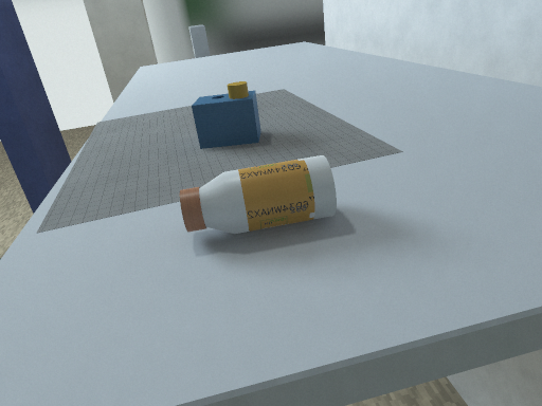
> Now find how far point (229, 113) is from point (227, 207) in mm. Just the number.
220
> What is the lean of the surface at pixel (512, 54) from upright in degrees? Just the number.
0
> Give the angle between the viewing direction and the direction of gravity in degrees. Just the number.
64
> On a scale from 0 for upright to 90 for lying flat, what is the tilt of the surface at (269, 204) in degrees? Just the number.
11
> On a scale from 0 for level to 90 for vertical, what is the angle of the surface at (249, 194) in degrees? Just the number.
55
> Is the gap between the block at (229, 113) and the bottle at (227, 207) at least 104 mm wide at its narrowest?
yes
